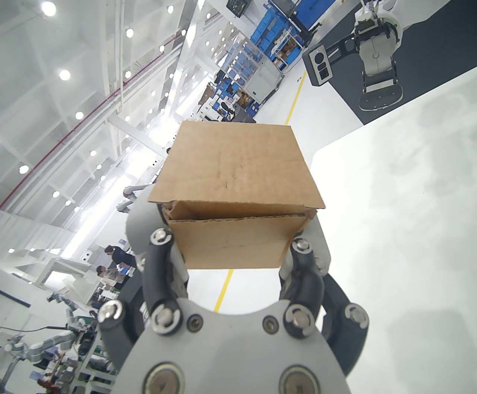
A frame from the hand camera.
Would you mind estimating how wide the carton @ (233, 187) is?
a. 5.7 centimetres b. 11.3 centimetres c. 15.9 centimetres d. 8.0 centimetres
d.
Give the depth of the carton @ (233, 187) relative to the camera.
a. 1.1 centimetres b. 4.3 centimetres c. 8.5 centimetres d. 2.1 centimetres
c.
